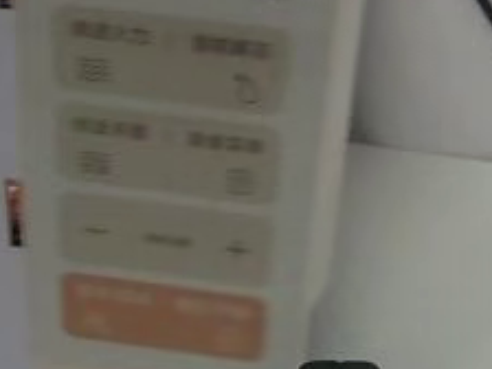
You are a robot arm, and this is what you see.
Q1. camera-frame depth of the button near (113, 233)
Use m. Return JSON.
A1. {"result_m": 0.234}

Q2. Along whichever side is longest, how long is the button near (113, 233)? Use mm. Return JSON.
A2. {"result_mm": 57}

